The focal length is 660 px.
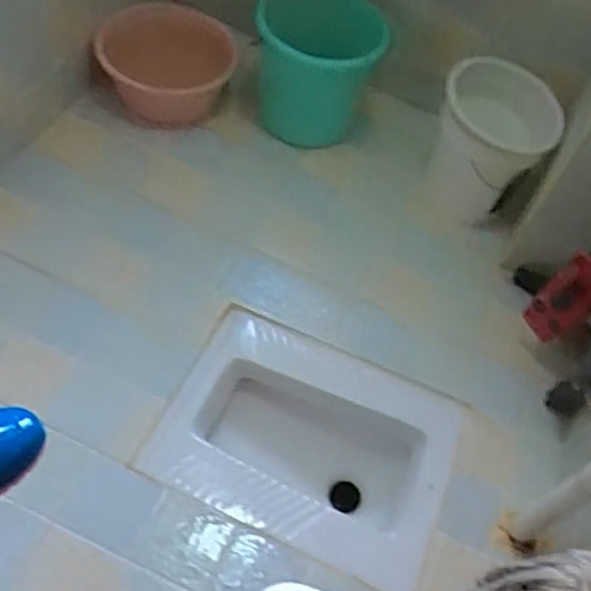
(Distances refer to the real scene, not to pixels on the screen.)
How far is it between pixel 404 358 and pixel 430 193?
0.524 metres

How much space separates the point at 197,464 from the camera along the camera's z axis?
1.266 metres

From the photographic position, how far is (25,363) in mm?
1335

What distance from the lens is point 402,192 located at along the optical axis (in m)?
1.848

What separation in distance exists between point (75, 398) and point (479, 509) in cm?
83.9

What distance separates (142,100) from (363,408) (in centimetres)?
92.8

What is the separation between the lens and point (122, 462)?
1.252 metres

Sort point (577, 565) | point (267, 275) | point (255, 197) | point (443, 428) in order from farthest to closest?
1. point (255, 197)
2. point (267, 275)
3. point (443, 428)
4. point (577, 565)

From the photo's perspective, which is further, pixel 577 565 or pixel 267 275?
pixel 267 275

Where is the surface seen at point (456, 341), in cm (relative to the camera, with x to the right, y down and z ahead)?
(39.1, 11.5, 159.5)

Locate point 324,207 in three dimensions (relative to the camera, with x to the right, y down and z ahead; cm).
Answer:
(8.1, -23.5, 181.8)

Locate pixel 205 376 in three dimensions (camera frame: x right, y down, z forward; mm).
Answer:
(-190, 174, 1401)

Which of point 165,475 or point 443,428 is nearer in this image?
point 165,475

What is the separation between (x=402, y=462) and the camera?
4.779 feet

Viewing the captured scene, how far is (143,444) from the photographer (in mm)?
1285

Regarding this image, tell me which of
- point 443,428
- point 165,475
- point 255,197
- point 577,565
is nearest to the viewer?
point 577,565

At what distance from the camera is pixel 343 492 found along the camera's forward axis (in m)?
1.494

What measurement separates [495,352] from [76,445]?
0.956 m

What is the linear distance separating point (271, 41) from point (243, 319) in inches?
26.49

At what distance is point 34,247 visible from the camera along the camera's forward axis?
1.465 m

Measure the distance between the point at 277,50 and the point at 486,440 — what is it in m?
1.014

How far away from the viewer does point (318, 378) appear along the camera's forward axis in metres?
1.445

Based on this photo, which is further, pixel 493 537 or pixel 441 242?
pixel 441 242
